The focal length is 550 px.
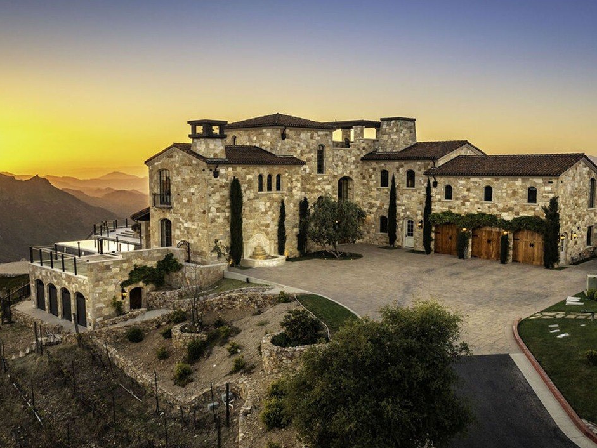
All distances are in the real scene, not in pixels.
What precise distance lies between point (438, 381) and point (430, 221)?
99.7 feet

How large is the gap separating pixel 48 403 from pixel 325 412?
65.8 ft

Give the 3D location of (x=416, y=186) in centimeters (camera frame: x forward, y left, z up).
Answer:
(4622, -1002, 315)

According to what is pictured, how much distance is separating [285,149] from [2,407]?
26.4 m

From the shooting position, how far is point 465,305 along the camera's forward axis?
2954cm

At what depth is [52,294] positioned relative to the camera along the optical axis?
39054 millimetres

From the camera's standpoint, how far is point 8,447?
26.0 meters

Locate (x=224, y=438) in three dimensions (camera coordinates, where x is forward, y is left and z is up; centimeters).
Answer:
(2201, 298, -863)

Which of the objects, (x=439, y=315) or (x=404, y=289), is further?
(x=404, y=289)

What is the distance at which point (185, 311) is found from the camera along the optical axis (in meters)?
34.7

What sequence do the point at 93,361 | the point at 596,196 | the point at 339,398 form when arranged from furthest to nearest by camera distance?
the point at 596,196 → the point at 93,361 → the point at 339,398

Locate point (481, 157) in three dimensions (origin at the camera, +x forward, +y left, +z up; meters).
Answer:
(44.08, -14.84, 5.44)

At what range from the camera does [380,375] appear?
1542 centimetres

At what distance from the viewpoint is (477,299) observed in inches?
1213

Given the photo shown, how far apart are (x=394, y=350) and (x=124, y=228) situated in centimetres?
4342

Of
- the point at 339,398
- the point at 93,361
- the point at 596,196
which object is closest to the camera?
the point at 339,398

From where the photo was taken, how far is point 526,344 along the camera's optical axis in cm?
2369

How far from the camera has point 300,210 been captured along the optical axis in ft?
145

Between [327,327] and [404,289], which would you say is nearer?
[327,327]

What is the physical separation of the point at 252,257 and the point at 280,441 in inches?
912

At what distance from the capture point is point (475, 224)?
4184 centimetres

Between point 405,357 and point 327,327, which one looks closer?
point 405,357

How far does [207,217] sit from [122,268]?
261 inches
